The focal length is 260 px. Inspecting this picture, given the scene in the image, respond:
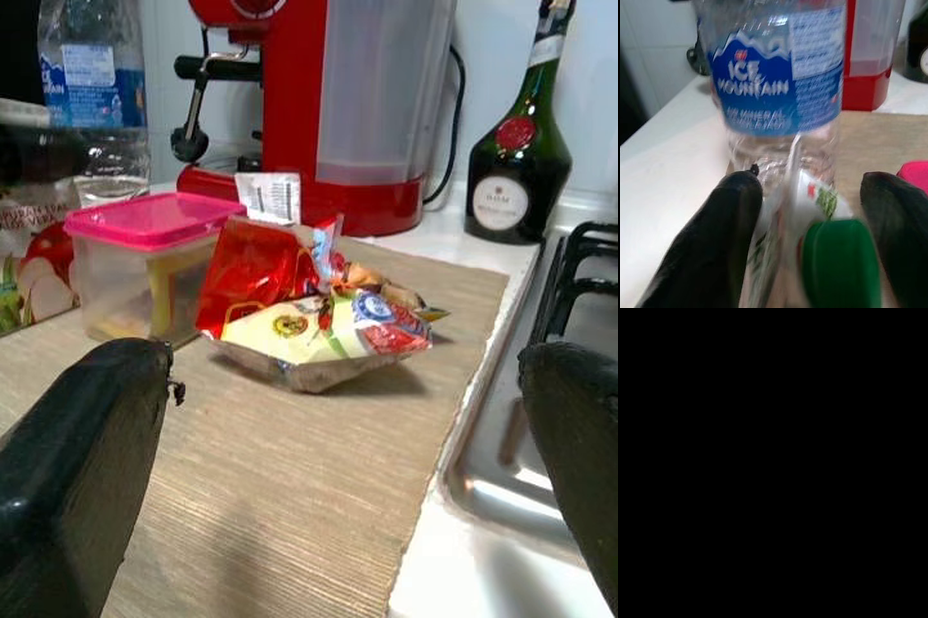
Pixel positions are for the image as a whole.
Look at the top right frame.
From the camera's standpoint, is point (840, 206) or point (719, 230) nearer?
point (719, 230)

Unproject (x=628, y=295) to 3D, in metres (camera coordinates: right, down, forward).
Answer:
(-0.091, 0.089, 0.169)

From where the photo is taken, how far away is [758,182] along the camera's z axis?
10.1 cm

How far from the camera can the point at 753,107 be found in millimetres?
101

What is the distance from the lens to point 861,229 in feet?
0.275

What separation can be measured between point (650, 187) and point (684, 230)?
0.685 feet

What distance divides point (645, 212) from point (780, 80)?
7.38 inches

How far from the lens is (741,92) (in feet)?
0.327

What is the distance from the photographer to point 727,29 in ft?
0.296

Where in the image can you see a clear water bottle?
(780, 82)

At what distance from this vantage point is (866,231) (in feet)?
0.277

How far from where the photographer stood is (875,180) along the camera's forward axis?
9.5 centimetres

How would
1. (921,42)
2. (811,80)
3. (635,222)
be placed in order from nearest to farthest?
(811,80), (635,222), (921,42)

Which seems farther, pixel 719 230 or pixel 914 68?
pixel 914 68

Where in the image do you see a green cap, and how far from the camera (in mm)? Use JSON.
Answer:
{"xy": [838, 260], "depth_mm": 79}

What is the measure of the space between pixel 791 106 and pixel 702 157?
0.205 m

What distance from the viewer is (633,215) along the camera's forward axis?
0.224 meters

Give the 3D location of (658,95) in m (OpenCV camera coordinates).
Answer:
(-0.252, -0.128, 0.585)

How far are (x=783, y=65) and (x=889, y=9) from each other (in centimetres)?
24.8
